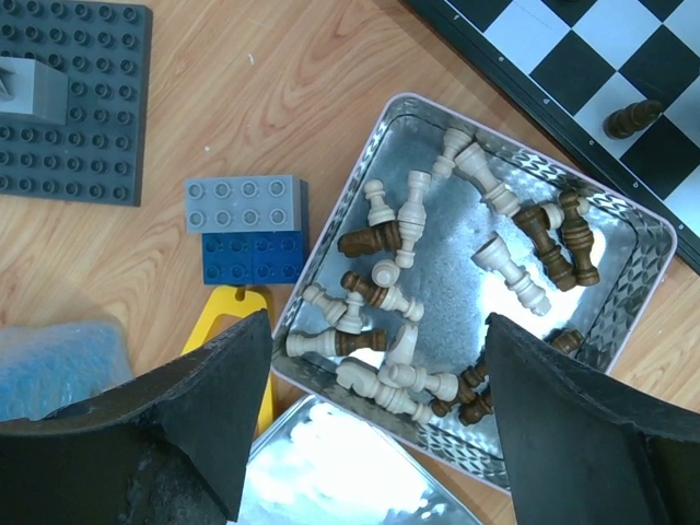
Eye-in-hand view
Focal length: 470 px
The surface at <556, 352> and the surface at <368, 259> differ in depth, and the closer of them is the surface at <556, 352>.
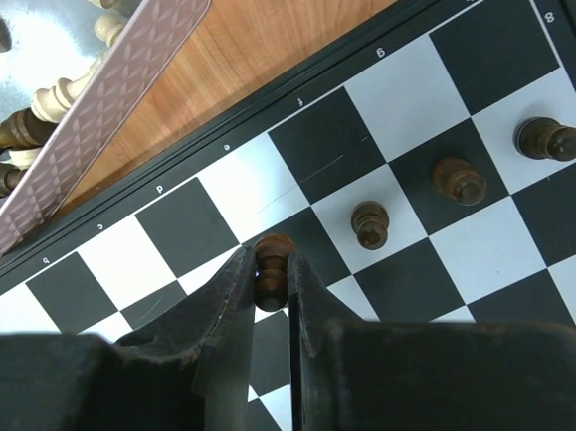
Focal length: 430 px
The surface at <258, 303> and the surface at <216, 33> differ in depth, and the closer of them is the surface at <258, 303>.
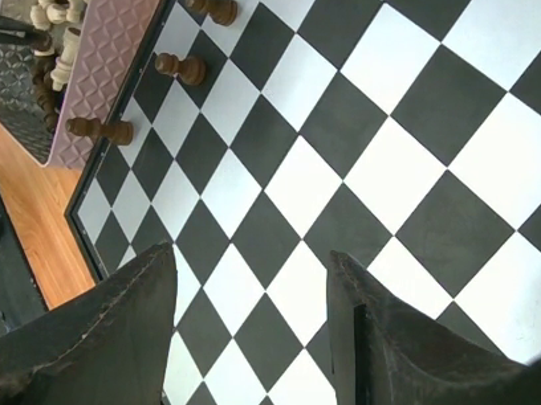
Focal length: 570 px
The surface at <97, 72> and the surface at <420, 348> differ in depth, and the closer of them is the surface at <420, 348>.
